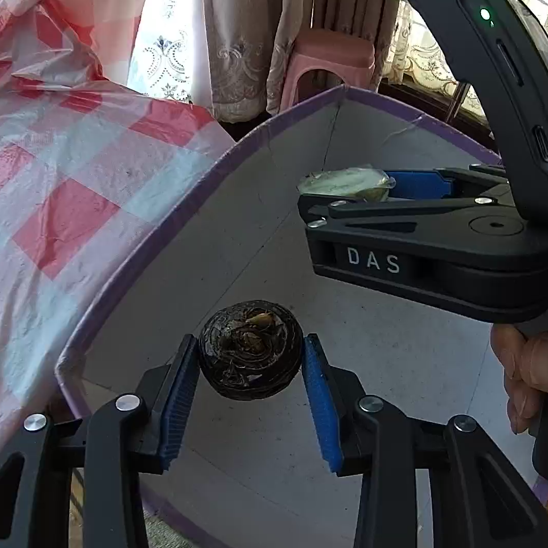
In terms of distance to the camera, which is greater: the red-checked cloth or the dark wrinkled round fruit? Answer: The red-checked cloth.
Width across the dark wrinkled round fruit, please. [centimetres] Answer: 4 cm.
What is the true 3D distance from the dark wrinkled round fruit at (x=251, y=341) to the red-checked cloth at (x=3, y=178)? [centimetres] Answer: 22 cm.
